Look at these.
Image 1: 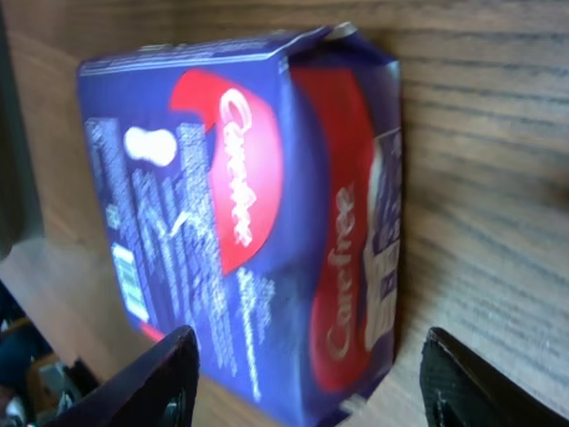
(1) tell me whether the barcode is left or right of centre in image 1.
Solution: left
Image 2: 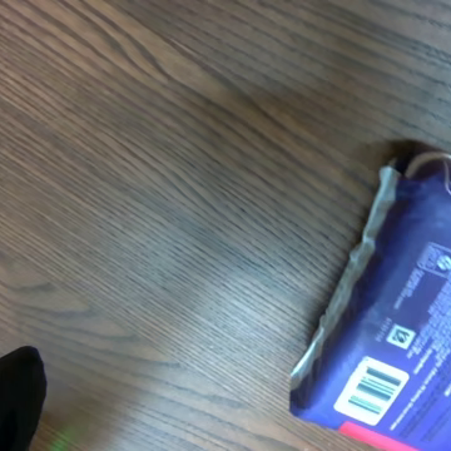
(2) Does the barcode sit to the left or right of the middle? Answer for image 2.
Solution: right
